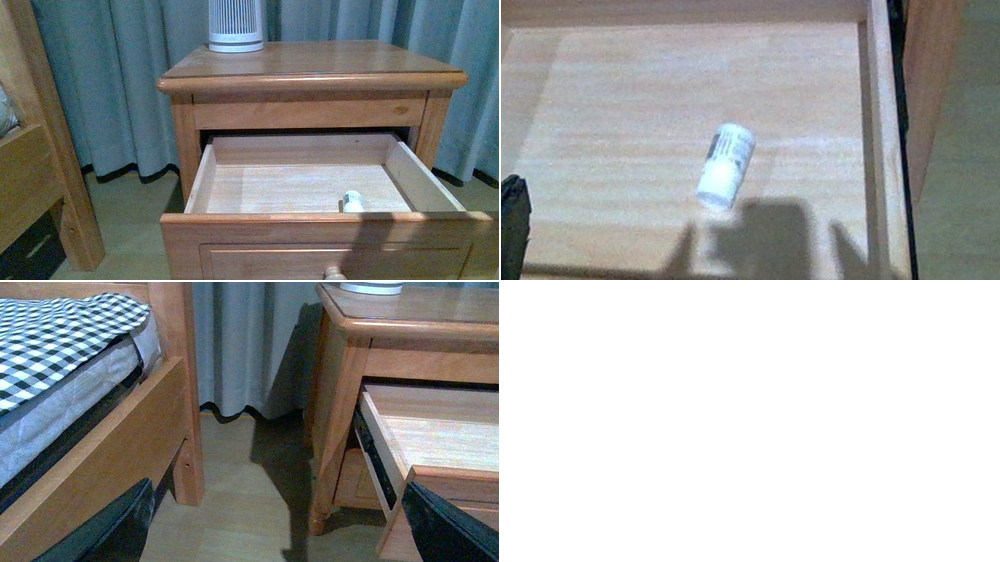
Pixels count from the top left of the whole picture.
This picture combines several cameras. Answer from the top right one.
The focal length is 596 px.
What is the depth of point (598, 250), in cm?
42.0
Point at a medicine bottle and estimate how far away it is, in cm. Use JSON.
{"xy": [723, 164], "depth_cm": 42.9}
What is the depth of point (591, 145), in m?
0.480
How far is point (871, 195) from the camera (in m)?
0.412
